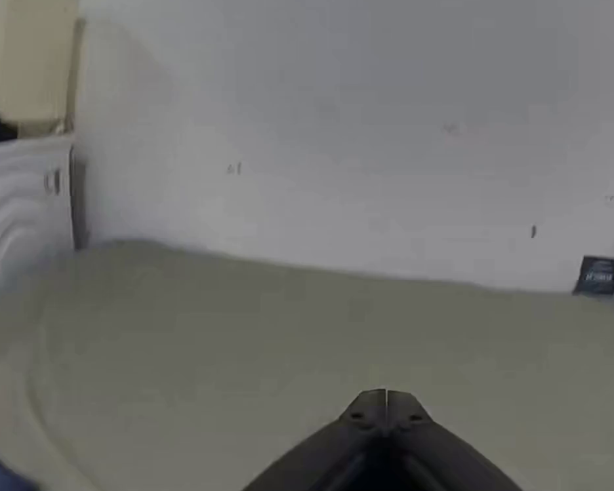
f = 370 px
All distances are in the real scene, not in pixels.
> Measure the point at (x=269, y=26) to the point at (x=383, y=291), straight line.
Somewhere around 88.5 cm.
> Find the distance between the point at (x=601, y=102) and the camera.
Its depth is about 87.8 cm.
> Would the point at (x=269, y=26) be more than 200 cm from the camera in this shot?
nope
> Tell me the distance between the point at (x=366, y=66) and the point at (x=601, y=102).
Around 78.1 cm, point to point.
> distance camera the point at (x=383, y=291)
105.1 cm from the camera.
> Checking: how far is the point at (x=597, y=375) from my camera right now?
That's 59.5 cm.
> Does the gap between the lens and the point at (x=366, y=66) exceed 170 cm?
nope
> I need the actual distance from the point at (x=429, y=18) to the point at (x=597, y=375), not the on-screen one.
Best guess: 107.2 cm.
